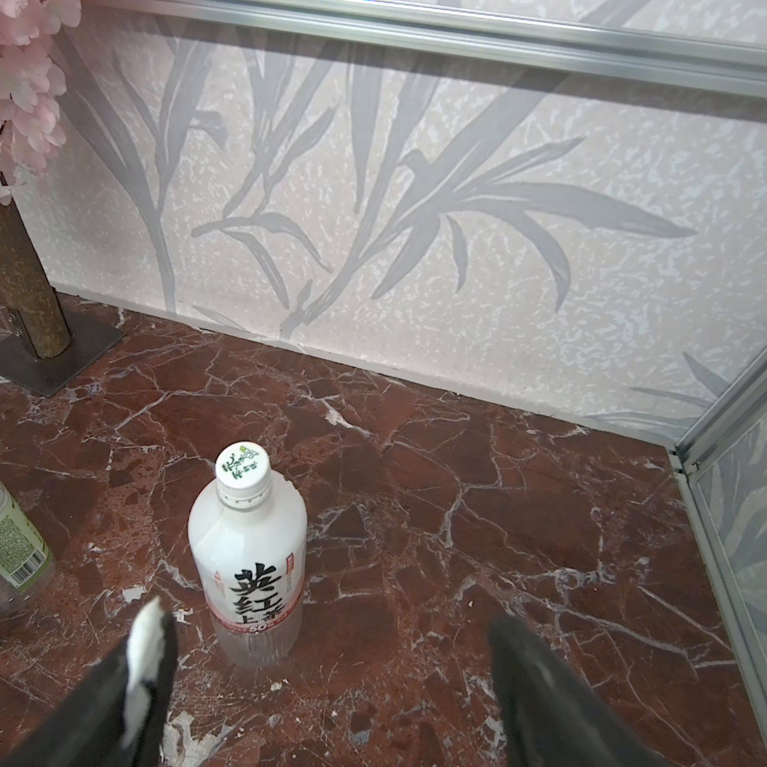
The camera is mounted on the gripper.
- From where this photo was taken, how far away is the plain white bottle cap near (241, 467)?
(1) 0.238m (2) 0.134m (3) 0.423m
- (1)
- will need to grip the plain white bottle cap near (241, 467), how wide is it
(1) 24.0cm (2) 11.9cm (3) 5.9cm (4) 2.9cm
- (4)
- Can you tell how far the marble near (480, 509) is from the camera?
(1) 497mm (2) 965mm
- (1)
